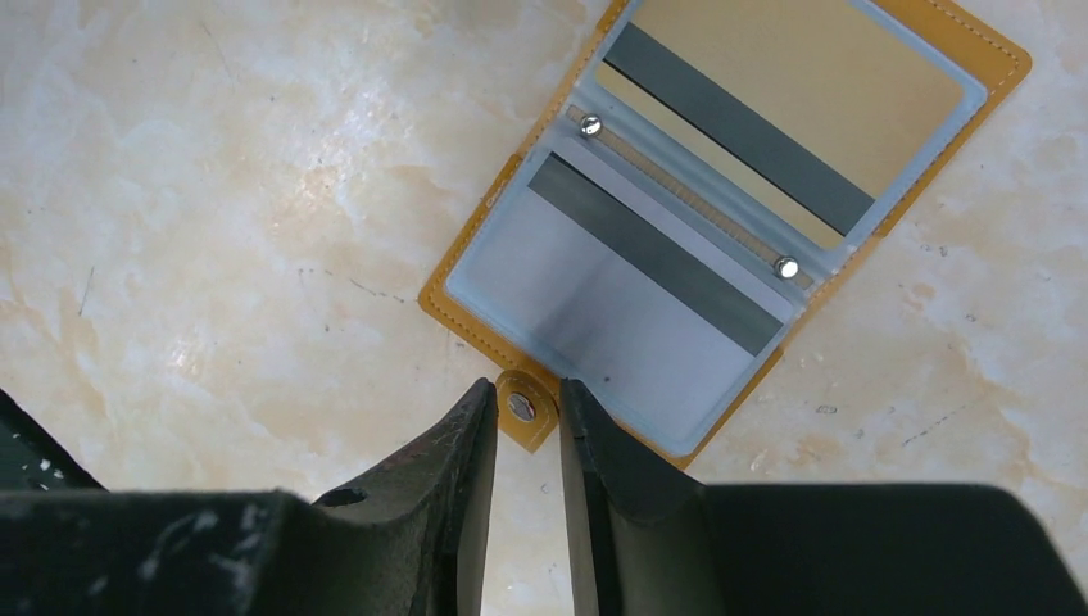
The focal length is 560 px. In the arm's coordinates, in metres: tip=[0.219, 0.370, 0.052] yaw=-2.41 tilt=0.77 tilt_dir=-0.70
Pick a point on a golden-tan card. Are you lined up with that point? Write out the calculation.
Golden-tan card: at (796, 77)
Going straight down, the gripper lands at: (543, 364)
Offset right in the image ≈ 0.071 m
Offset up in the image ≈ 0.085 m
Image right, in the arm's axes = (cos(yaw), sin(yaw)) = (cos(-2.41), sin(-2.41)) = (-0.744, -0.668)
Image up, in the arm's axes = (-sin(yaw), cos(yaw)) = (0.668, -0.744)
Move = offset right × image right + offset up × image up = 0.071 × (-0.744, -0.668) + 0.085 × (0.668, -0.744) = (0.004, -0.111) m
New position = tip + move = (0.219, 0.370) + (0.004, -0.111) = (0.223, 0.259) m
Distance to move = √(0.004² + (-0.111)²) = 0.111 m
Lined up (within 0.02 m)? 0.111 ≥ 0.02, so no
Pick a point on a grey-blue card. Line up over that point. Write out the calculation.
Grey-blue card: at (604, 308)
Going straight down, the gripper lands at: (543, 364)
Offset right in the image ≈ 0.020 m
Offset up in the image ≈ 0.019 m
Image right, in the arm's axes = (cos(yaw), sin(yaw)) = (cos(-2.41), sin(-2.41)) = (-0.744, -0.668)
Image up, in the arm's axes = (-sin(yaw), cos(yaw)) = (0.668, -0.744)
Move = offset right × image right + offset up × image up = 0.020 × (-0.744, -0.668) + 0.019 × (0.668, -0.744) = (-0.002, -0.027) m
New position = tip + move = (0.219, 0.370) + (-0.002, -0.027) = (0.217, 0.343) m
Distance to move = √((-0.002)² + (-0.027)²) = 0.027 m
Lined up to begin with (within 0.02 m)? 0.027 ≥ 0.02, so no
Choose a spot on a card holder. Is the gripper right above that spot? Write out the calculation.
Card holder: at (987, 57)
Going straight down, the gripper lands at: (543, 364)
Offset right in the image ≈ 0.124 m
Offset up in the image ≈ 0.092 m
Image right, in the arm's axes = (cos(yaw), sin(yaw)) = (cos(-2.41), sin(-2.41)) = (-0.744, -0.668)
Image up, in the arm's axes = (-sin(yaw), cos(yaw)) = (0.668, -0.744)
Move = offset right × image right + offset up × image up = 0.124 × (-0.744, -0.668) + 0.092 × (0.668, -0.744) = (-0.031, -0.151) m
New position = tip + move = (0.219, 0.370) + (-0.031, -0.151) = (0.188, 0.219) m
Distance to move = √((-0.031)² + (-0.151)²) = 0.154 m
Lined up (within 0.02 m)? 0.154 ≥ 0.02, so no
